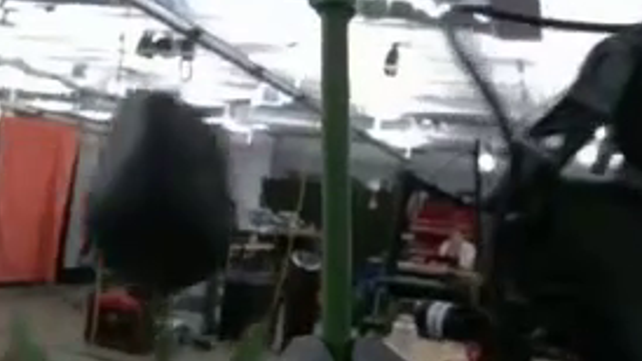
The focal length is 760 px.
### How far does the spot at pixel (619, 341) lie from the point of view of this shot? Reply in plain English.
The spot at pixel (619, 341) is at a depth of 36 centimetres.

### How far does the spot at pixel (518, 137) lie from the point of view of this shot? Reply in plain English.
The spot at pixel (518, 137) is at a depth of 42 centimetres.

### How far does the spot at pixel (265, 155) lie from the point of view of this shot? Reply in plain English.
The spot at pixel (265, 155) is at a depth of 555 centimetres.

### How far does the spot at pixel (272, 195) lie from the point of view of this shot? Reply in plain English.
The spot at pixel (272, 195) is at a depth of 550 centimetres.

